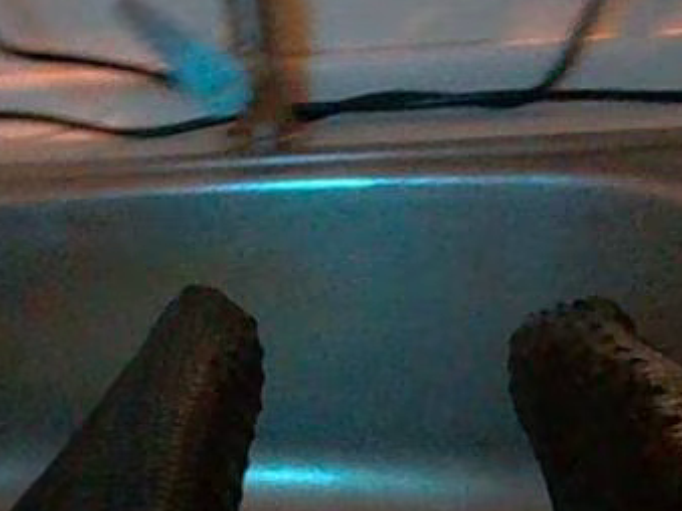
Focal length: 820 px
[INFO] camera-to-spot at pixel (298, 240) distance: 371 millimetres.
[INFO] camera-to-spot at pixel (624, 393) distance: 78 millimetres.
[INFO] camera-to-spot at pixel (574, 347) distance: 88 millimetres.
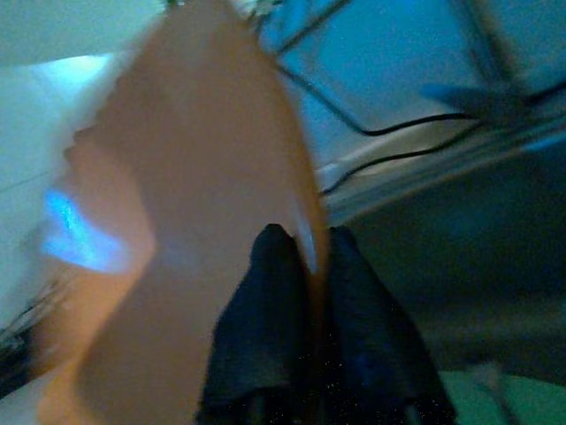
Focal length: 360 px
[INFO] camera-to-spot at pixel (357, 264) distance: 72 millimetres.
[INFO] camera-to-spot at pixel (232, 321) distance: 64 millimetres.
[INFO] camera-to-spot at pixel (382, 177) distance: 420 millimetres.
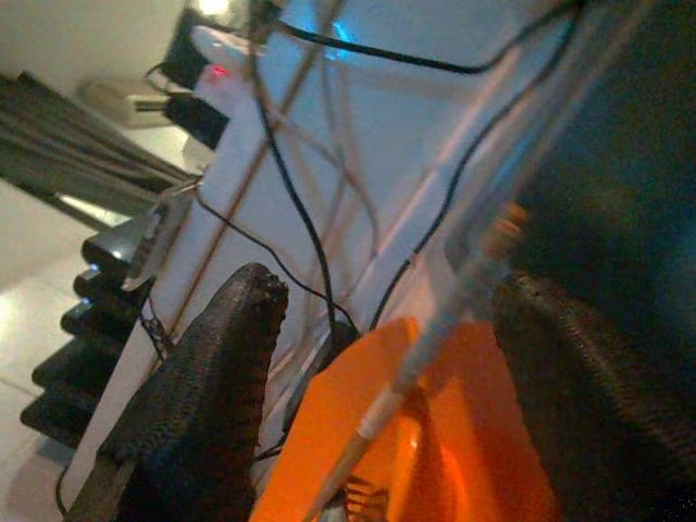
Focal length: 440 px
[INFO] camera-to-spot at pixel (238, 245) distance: 482 millimetres.
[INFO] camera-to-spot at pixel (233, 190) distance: 449 millimetres.
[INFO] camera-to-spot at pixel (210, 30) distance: 412 millimetres.
